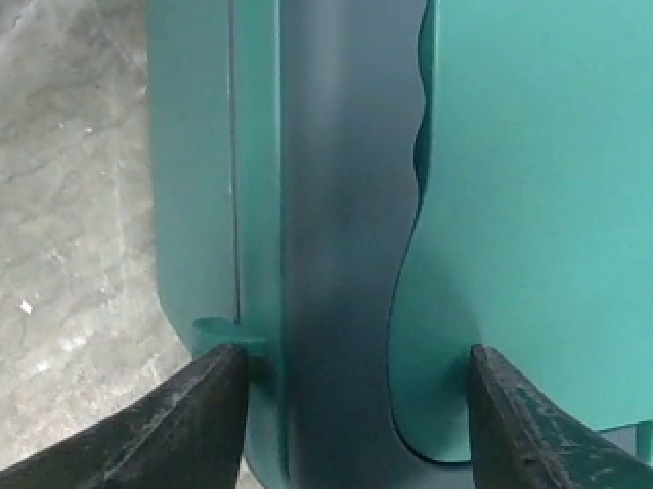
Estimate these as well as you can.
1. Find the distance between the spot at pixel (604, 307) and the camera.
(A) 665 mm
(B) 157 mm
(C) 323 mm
B
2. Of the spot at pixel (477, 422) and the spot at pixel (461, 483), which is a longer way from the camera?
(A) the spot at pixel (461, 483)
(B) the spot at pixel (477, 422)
A
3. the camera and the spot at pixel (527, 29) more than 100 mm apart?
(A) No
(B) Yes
B
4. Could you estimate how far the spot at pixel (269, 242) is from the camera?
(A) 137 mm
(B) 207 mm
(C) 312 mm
A
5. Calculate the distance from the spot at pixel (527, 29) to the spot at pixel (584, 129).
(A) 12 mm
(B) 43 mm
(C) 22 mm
C
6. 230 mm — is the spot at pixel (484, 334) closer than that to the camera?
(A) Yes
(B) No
A
